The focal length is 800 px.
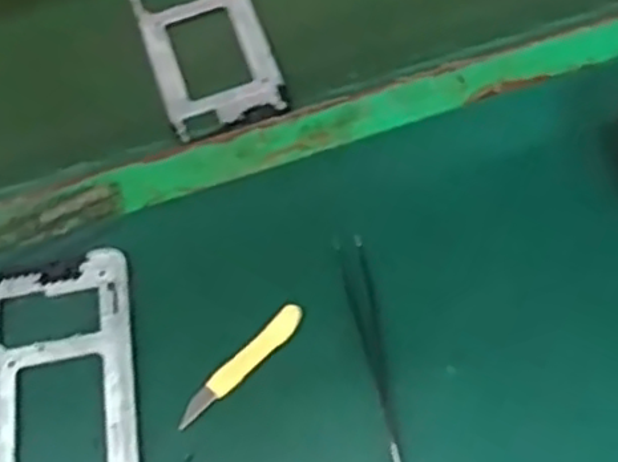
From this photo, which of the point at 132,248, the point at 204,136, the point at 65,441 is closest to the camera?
the point at 65,441

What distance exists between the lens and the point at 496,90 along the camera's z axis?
476mm

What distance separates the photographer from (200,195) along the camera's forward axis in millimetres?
456

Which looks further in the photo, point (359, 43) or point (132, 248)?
point (359, 43)

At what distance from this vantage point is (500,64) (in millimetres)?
489

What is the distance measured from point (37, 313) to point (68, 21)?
0.223 metres

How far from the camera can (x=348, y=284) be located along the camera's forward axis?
1.396ft

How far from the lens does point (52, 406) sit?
0.409 m

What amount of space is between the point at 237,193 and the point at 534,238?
0.167 meters

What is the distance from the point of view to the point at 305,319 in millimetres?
419

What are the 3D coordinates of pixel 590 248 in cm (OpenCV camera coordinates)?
(15.1, 0.9, 42.6)

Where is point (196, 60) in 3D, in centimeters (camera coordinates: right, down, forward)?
(-7.4, -11.3, 52.0)

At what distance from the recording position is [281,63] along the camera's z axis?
20.20 inches

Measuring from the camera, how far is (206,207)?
45.0 centimetres

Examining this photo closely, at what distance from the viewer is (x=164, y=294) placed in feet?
1.400

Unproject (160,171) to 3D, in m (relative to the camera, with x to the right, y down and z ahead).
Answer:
(-0.088, -0.036, 0.474)

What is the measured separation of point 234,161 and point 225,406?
0.143m

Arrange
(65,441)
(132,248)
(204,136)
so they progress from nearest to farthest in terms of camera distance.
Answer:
(65,441) → (132,248) → (204,136)

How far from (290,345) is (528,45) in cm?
24.6

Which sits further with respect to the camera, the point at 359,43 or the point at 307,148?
the point at 359,43

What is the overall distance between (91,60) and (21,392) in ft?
0.740
